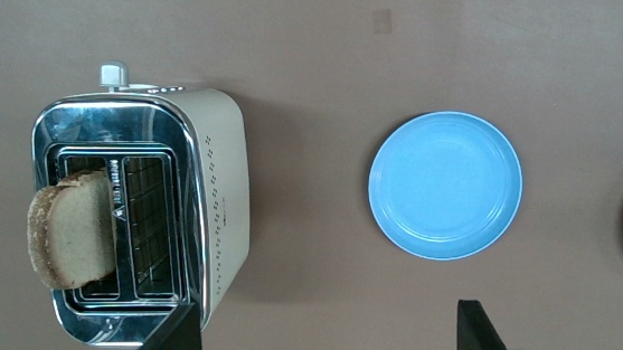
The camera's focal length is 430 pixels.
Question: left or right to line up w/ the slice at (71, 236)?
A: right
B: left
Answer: B

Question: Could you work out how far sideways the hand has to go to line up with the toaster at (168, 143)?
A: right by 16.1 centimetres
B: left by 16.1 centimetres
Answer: B

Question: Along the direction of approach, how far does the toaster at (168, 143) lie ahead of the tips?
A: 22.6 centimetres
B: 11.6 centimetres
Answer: A

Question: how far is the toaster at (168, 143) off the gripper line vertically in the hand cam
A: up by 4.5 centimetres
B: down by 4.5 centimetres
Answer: A

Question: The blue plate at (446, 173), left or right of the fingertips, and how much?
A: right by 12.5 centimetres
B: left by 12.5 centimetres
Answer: A

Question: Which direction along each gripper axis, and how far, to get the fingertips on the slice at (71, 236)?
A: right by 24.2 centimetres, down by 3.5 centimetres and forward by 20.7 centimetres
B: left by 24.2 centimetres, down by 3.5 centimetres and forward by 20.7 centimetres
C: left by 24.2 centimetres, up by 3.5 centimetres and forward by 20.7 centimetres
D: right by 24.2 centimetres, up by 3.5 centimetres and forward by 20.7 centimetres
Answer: B

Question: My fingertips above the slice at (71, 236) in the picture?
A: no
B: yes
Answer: A

